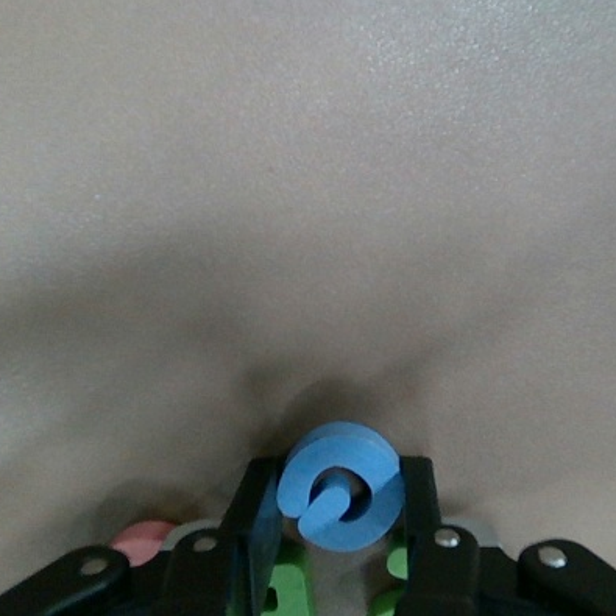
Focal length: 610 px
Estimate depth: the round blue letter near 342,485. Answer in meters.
0.150 meters or so.
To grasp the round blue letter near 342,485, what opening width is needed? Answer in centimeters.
Around 3.1 centimeters across.
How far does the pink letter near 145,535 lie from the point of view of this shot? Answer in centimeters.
15.5 centimeters from the camera.
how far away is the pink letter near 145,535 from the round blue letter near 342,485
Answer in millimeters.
Looks like 54 millimeters.
